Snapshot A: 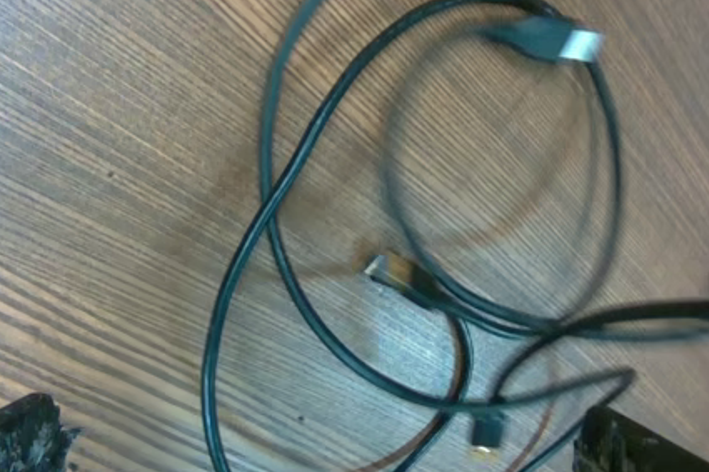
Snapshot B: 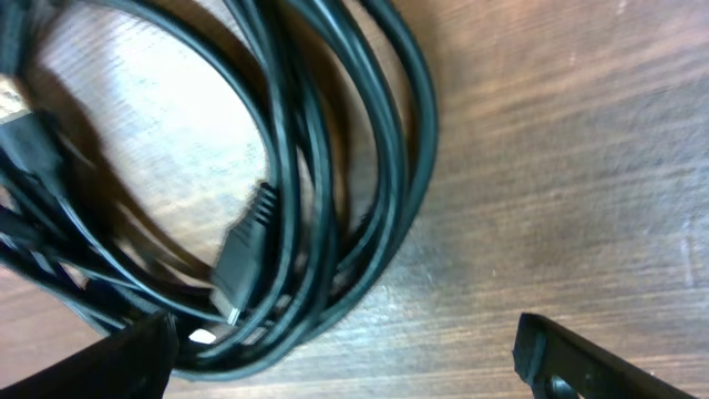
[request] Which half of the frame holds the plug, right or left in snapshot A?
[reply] Right
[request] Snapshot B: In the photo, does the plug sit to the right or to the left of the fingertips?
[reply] Left
